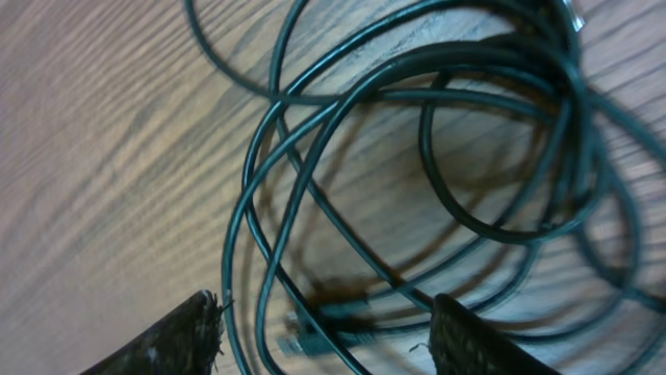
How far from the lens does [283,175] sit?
0.529ft

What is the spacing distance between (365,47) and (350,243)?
0.09 meters

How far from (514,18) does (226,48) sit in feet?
0.40

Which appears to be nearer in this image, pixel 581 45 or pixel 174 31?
pixel 581 45

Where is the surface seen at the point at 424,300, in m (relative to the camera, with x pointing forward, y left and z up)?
(0.151, -0.042, -0.051)

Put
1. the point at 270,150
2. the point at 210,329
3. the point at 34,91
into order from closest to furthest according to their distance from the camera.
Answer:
the point at 210,329 → the point at 270,150 → the point at 34,91

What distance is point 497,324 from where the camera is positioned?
0.14m

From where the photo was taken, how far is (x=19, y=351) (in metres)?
0.24

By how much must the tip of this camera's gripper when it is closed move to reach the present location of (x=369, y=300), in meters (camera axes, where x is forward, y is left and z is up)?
(0.065, -0.019, -0.019)

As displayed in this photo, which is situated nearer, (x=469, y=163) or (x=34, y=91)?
(x=469, y=163)

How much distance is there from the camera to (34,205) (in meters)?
0.21

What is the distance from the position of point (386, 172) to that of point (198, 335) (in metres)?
0.10

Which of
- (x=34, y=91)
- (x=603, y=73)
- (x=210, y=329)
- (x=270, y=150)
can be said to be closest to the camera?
(x=210, y=329)

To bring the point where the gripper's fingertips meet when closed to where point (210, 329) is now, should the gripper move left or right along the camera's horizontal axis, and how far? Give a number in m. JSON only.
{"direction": "left", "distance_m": 0.029}

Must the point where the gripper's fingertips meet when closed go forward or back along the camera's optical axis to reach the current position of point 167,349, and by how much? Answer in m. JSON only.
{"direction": "back", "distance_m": 0.032}

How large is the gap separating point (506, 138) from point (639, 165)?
4.6 centimetres

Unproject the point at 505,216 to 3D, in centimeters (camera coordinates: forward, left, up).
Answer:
(13.5, -7.0, -1.2)

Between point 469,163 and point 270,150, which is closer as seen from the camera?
point 469,163

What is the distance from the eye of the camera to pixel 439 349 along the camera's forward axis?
0.09m

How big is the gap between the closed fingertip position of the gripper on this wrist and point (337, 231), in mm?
65

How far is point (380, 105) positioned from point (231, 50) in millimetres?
75

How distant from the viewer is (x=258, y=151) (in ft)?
0.53

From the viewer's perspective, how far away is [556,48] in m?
0.12

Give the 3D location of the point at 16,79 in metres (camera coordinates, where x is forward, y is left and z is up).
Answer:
(0.199, 0.187, 0.063)

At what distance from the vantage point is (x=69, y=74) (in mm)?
187

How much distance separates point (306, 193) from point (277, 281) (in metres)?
0.05

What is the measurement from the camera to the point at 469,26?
129 millimetres
